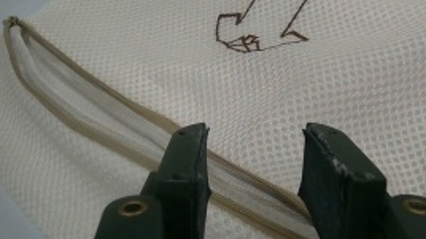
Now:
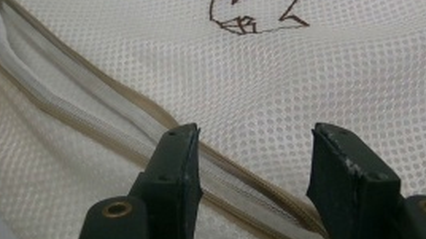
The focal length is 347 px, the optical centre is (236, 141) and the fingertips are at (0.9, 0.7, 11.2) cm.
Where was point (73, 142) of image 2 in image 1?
[100, 156]
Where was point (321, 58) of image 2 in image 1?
[320, 70]
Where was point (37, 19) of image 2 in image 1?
[61, 51]
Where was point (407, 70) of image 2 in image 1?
[401, 76]
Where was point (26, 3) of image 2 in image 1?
[50, 37]
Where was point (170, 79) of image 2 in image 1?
[184, 98]
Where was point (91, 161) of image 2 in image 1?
[116, 173]
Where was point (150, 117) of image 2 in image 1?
[167, 133]
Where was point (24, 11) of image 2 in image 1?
[49, 45]
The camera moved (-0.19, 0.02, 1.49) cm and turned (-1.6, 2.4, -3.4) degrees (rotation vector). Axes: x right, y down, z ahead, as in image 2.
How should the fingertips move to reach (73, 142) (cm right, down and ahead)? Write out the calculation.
Match in image 1: (100, 156)
Lens distortion: small
Corrected for the turn = (100, 156) rotated by (1.6, -2.4, 3.4) degrees = (83, 138)
Disparity in x = 83 - 73 = 10 px
Pixels from centre = 83 - 236 = -153 px
Depth = (focal length × move right - pixels from centre × move ahead) / disparity = (347 × (-0.19) - (-153) × 1.49) / 10 = (-65.93 - (-227.97)) / 10 = 162.04 / 10 = 16.2 cm
Right of the camera = (x - centre x) × depth / focal length = (73 - 236) × 16.2 / 347 = -7.6 cm
Down from the camera = (y - centre y) × depth / focal length = (142 - 141) × 16.2 / 347 = 0.0 cm
From the fingertips = (right, down, depth) - fingertips = (-7.6, 0.0, 16.2) - (0.9, 0.7, 11.2) = (-8.5, -0.7, 5.0) cm
Between the fingers? no
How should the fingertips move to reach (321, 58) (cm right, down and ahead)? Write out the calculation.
Match in image 1: (320, 70)
Lens distortion: small
Corrected for the turn = (320, 70) rotated by (1.6, -2.4, 3.4) degrees = (310, 65)
Disparity in x = 310 - 321 = -11 px
Pixels from centre = 310 - 236 = 74 px
Depth = (focal length × move right - pixels from centre × move ahead) / disparity = (347 × (-0.19) - 74 × 1.49) / (-11) = (-65.93 - 110.26) / (-11) = -176.19 / (-11) = 16.0 cm
Right of the camera = (x - centre x) × depth / focal length = (321 - 236) × 16.0 / 347 = 3.9 cm
Down from the camera = (y - centre y) × depth / focal length = (58 - 141) × 16.0 / 347 = -3.8 cm
From the fingertips = (right, down, depth) - fingertips = (3.9, -3.8, 16.0) - (0.9, 0.7, 11.2) = (3.0, -4.5, 4.8) cm
Between the fingers? no
